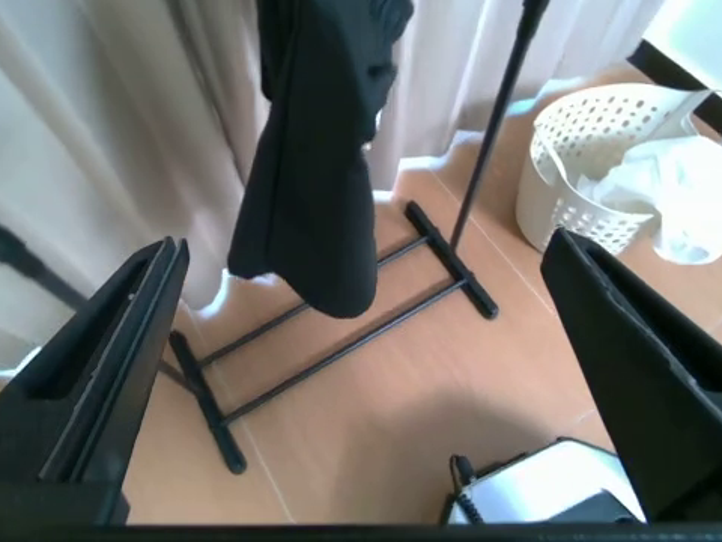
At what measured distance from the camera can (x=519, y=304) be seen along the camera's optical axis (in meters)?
1.349

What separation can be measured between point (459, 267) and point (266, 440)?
2.216 ft

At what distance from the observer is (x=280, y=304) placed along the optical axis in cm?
134.5

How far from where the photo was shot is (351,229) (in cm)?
45.1

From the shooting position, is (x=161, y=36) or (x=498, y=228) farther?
(x=498, y=228)

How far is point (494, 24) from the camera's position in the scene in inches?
46.88

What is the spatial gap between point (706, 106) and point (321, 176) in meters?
1.663

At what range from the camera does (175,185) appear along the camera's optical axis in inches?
39.19

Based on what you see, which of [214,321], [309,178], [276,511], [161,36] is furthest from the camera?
[214,321]

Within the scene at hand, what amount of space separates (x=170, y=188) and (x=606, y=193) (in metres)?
1.046

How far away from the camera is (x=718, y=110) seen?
5.136 ft

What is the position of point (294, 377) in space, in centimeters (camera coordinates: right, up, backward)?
(-17.2, -27.1, -125.2)

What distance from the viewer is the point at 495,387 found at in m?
1.252

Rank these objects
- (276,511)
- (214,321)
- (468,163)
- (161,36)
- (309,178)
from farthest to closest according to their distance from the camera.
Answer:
(468,163) → (214,321) → (276,511) → (161,36) → (309,178)

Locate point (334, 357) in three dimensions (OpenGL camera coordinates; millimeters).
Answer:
(-69, -223, -1269)

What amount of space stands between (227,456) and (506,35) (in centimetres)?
123.3

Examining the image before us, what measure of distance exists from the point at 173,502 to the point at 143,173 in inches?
30.17

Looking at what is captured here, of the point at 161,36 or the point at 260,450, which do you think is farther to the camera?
the point at 260,450

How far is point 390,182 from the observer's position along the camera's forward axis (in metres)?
1.450

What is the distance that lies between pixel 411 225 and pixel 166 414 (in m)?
0.846

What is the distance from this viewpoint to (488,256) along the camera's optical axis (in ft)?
4.627

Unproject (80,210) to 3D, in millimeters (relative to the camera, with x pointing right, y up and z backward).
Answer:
(-529, 115, -892)

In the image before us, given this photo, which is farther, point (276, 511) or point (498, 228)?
point (498, 228)
